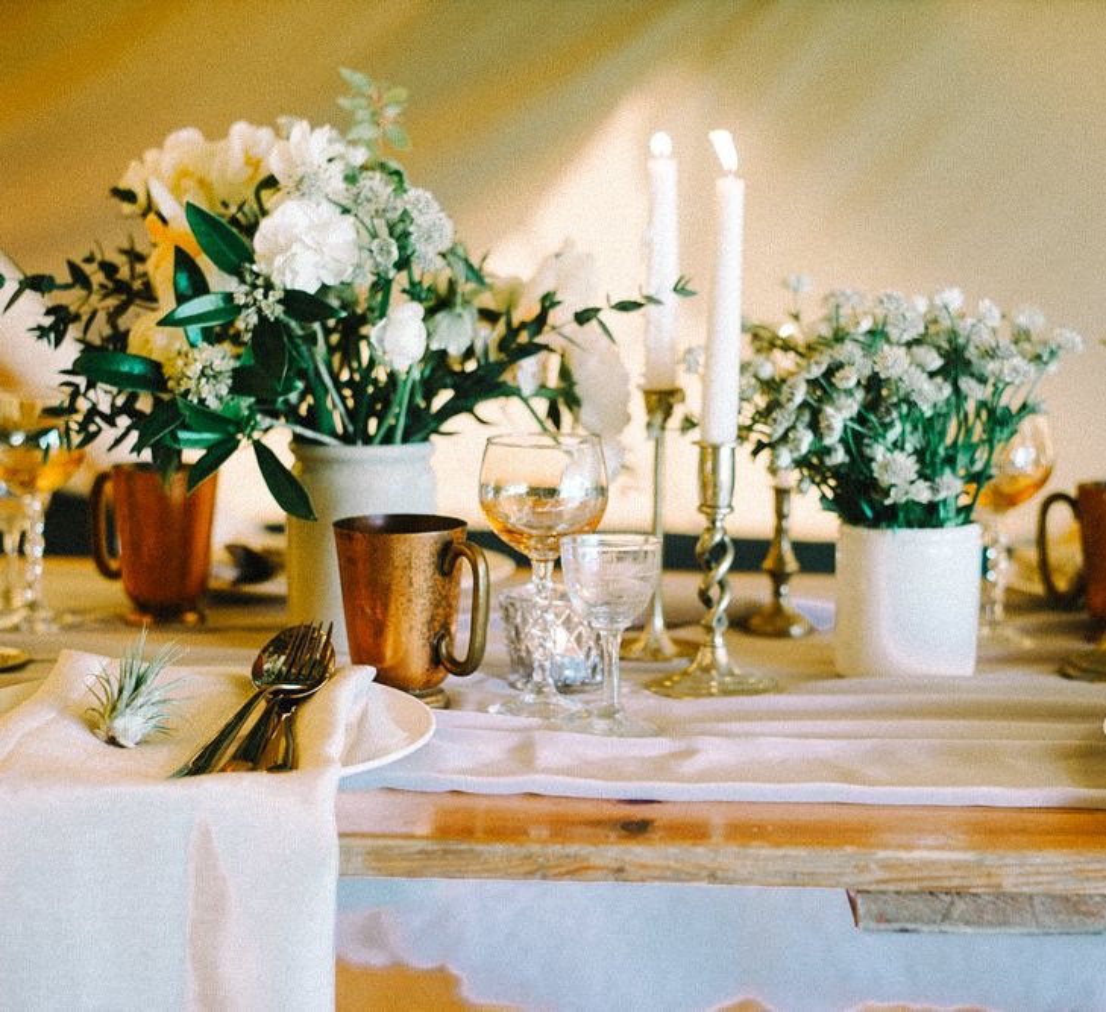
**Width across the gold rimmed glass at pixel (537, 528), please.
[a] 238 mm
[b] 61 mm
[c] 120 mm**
b

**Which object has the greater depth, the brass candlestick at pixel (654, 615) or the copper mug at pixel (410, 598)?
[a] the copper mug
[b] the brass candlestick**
b

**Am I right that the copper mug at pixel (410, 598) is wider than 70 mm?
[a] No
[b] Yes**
b

